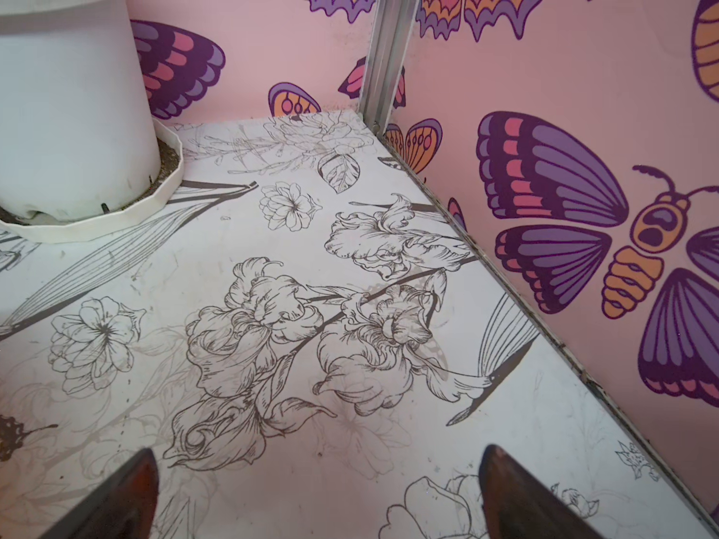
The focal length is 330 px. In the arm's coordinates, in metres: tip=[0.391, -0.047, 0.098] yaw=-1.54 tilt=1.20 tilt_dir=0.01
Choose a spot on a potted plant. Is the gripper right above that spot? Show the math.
Potted plant: pixel (14, 99)
Going straight down, the gripper lands at: (305, 520)
Gap right in the image ≈ -0.181 m
Gap up in the image ≈ 0.173 m
Image right, in the arm's axes = (cos(yaw), sin(yaw)) = (cos(-1.54), sin(-1.54)) = (0.031, -1.000)
Image up, in the arm's axes = (-sin(yaw), cos(yaw)) = (1.000, 0.031)
Move = gap right × image right + gap up × image up = -0.181 × (0.031, -1.000) + 0.173 × (1.000, 0.031) = (0.167, 0.186) m
New position = tip + move = (0.391, -0.047) + (0.167, 0.186) = (0.558, 0.139) m
Length of the move = √(0.167² + 0.186²) = 0.250 m
Lined up (within 0.02 m)? 0.250 ≥ 0.02, so no
